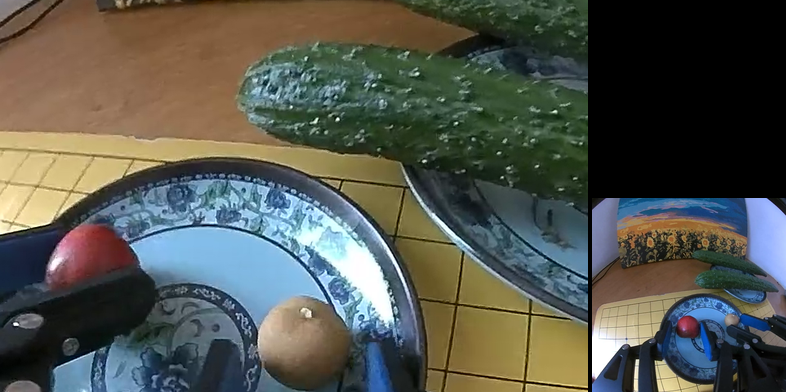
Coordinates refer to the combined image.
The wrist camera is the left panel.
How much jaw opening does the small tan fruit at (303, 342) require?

Roughly 0.025 meters.

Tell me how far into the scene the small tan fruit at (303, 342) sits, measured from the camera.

The camera is 0.123 meters from the small tan fruit at (303, 342).

